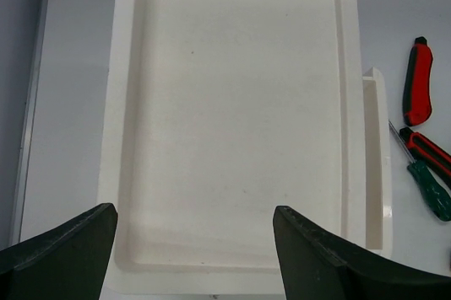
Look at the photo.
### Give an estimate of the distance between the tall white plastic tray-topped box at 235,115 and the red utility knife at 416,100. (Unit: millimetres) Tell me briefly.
~394 mm

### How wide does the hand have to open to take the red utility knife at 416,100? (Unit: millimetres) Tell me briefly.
It's about 34 mm across.

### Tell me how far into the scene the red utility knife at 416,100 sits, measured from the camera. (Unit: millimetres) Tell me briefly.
Somewhere near 505 mm.

